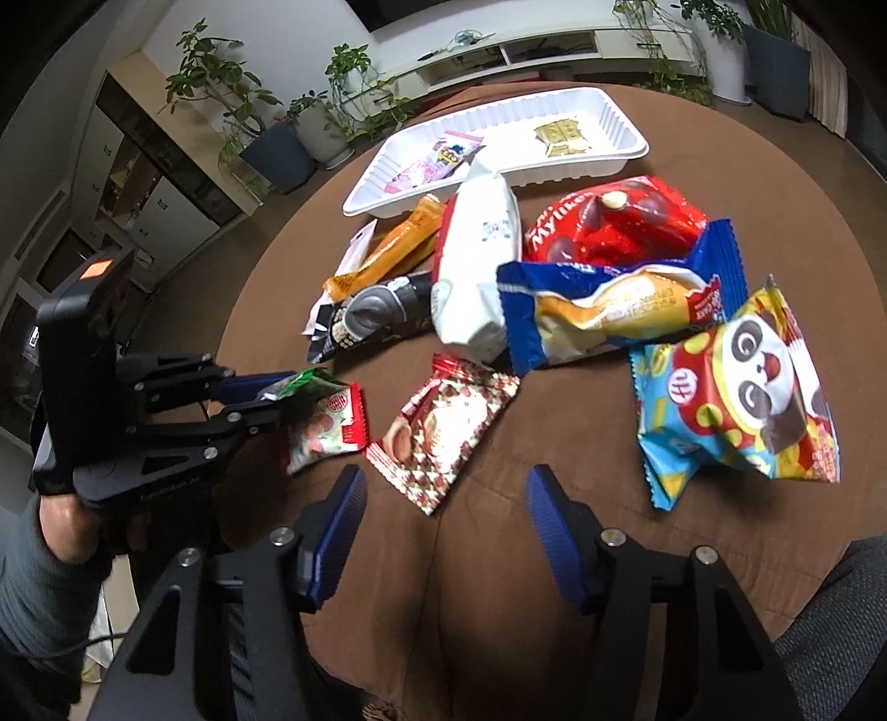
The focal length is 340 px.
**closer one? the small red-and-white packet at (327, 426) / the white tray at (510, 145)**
The small red-and-white packet is closest.

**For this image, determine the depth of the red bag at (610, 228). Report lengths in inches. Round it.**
It's about 6 inches away.

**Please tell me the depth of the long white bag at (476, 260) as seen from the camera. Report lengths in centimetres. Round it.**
Around 15 centimetres.

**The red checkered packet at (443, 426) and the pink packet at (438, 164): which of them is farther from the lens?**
I'd go with the pink packet.

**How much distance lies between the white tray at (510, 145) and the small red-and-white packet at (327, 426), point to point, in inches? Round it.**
Just about 12 inches.

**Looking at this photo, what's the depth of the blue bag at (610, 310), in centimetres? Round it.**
That's 13 centimetres.

